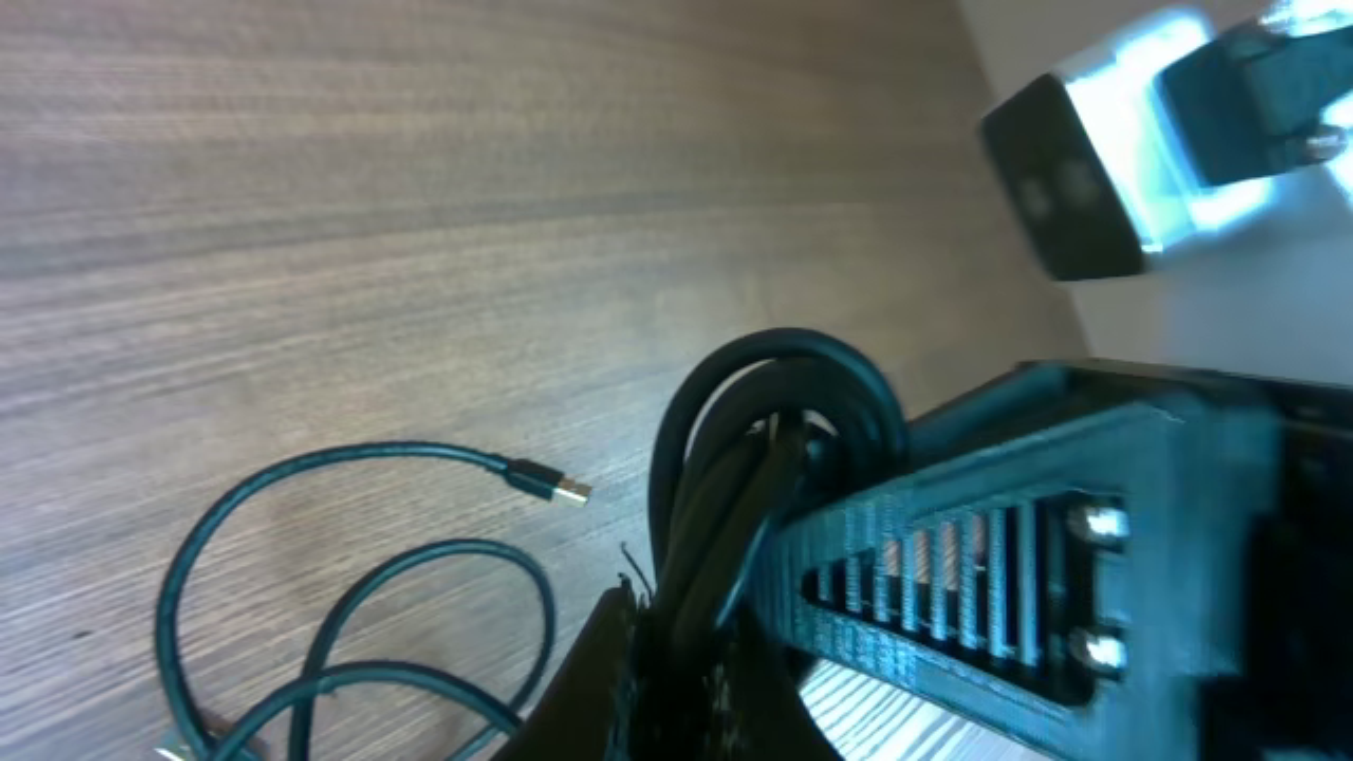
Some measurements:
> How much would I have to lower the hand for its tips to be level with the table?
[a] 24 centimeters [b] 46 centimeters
a
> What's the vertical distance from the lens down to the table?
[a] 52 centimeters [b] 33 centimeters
b
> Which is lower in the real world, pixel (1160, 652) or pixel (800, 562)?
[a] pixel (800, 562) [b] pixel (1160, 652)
a
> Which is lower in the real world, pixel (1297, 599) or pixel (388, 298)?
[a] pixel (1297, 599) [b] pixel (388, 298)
b
